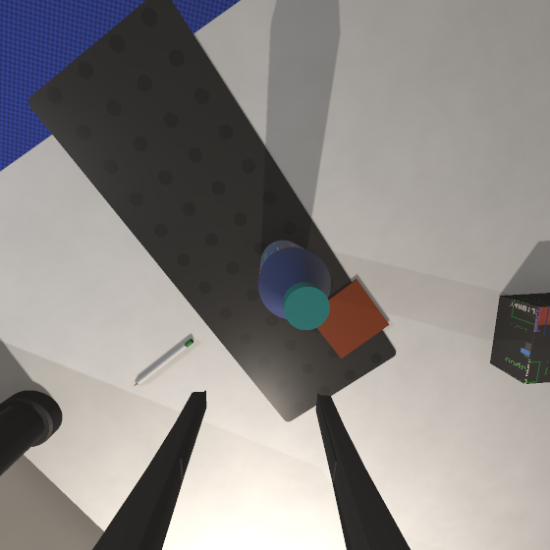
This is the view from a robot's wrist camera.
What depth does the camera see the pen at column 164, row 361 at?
38.3 cm
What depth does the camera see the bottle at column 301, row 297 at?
15.7 cm
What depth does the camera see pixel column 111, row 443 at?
41.7 cm
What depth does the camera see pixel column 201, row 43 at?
30.8 cm
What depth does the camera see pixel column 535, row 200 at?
36.6 cm
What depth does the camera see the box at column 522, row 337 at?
36.0 cm
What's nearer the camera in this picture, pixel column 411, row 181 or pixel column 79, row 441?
pixel column 411, row 181
